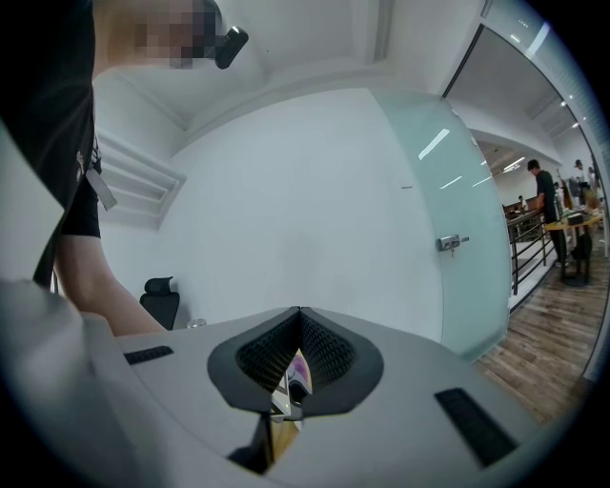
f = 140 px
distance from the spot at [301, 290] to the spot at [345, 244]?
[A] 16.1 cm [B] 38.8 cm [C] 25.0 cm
B
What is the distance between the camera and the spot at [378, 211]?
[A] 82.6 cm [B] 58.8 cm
A
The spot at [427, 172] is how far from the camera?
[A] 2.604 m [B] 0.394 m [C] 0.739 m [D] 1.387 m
C
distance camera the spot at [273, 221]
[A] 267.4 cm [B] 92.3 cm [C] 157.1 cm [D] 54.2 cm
B
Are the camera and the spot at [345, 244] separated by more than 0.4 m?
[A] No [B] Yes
B
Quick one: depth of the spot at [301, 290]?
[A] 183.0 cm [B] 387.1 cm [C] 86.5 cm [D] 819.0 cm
C
